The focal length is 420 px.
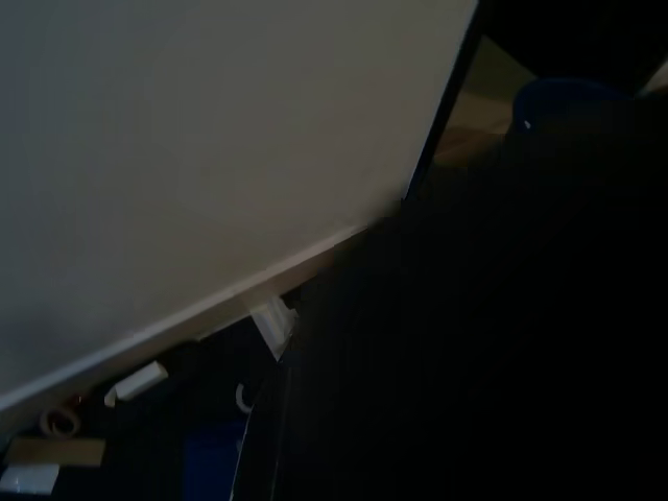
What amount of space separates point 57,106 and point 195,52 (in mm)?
115

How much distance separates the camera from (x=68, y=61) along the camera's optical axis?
30.7 cm

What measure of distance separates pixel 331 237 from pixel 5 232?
0.432 metres

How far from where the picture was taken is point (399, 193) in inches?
28.21

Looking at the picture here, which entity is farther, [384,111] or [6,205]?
[384,111]

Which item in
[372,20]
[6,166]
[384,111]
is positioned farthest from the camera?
[384,111]

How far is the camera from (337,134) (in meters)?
0.521

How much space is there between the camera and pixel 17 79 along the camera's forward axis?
0.299 m

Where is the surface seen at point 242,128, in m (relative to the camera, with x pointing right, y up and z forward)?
(-0.095, 0.121, 0.437)

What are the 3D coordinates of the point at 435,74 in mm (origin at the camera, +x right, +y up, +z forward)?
(130, 220, 542)

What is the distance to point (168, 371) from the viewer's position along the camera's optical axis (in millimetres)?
628

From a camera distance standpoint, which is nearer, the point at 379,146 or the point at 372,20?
the point at 372,20

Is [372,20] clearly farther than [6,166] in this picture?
Yes

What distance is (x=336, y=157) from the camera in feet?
1.812

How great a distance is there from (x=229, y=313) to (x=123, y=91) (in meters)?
0.405

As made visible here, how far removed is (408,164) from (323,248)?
0.192m

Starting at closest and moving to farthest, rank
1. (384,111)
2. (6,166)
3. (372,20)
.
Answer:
(6,166) → (372,20) → (384,111)

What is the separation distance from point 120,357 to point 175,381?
8.5 cm

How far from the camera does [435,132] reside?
2.078 feet

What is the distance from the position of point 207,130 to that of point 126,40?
11.1cm

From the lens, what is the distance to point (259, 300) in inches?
27.41

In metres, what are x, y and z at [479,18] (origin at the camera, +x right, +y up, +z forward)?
(0.175, 0.274, 0.506)

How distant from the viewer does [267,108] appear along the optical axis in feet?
1.429
